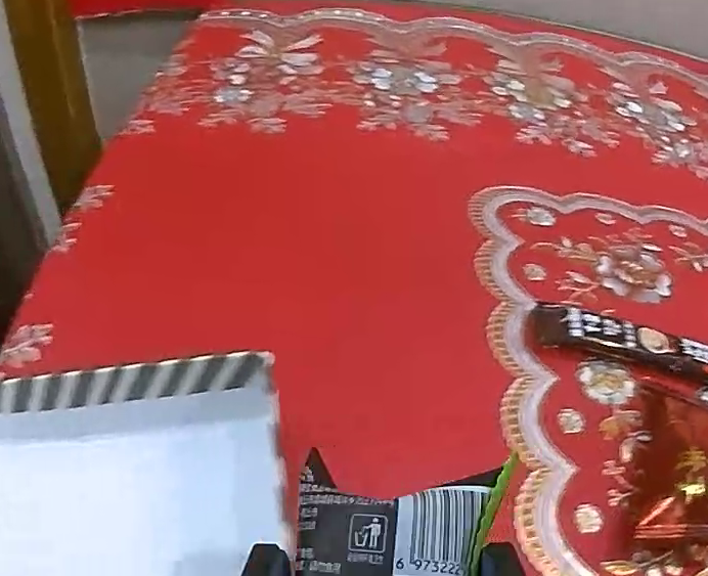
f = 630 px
### I'm trying to tell which is farther from the camera, the spot at <371, 138> or the spot at <407, 526>.
the spot at <371, 138>

### I'm trying to tell which is farther from the camera, the spot at <114, 71> or the spot at <135, 214>.
the spot at <114, 71>

### I'm trying to tell which is farther from the camera, the spot at <58, 104> or the spot at <357, 144>.
the spot at <58, 104>

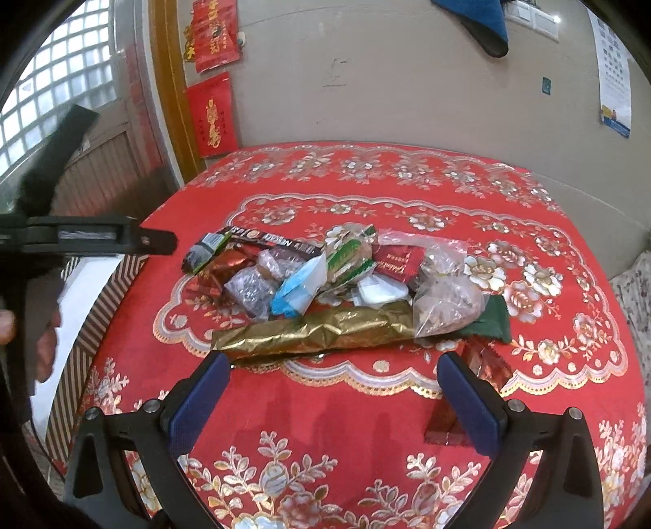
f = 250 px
### I'm trying to tell which is farther from the camera, the long gold foil packet seen at <313, 334> or the spot at <354, 165>.
the spot at <354, 165>

### I'm trying to tell which is farther from the camera, the dark green packet seen at <494, 324> or the red wrapper seen at <445, 425>.
the dark green packet

### I'm trying to tell which is farther from the camera, the desk seen at <285, 411> or the spot at <360, 458>.
the desk seen at <285, 411>

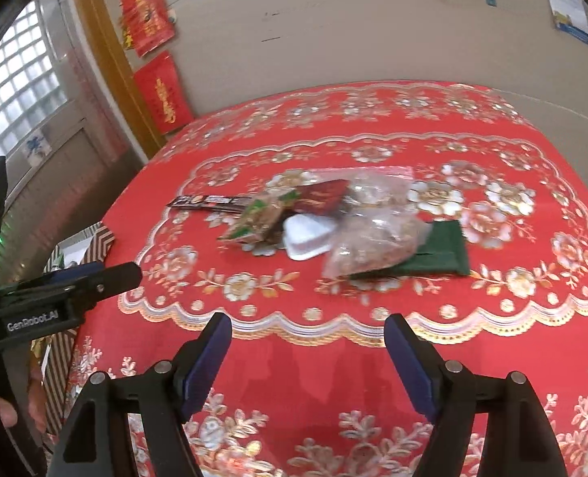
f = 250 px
### I'm trying to tell which is farther from the camera, the white cup seen at <310, 235> or the spot at <394, 293>.
the white cup seen at <310, 235>

### I'm trying to tell which is farther from the camera, the spot at <287, 438> or the dark green packet seen at <442, 255>.
the dark green packet seen at <442, 255>

### I'm trying to tell which is farther from the camera, the red sachet seen at <324, 196> or the spot at <118, 247>.
the spot at <118, 247>

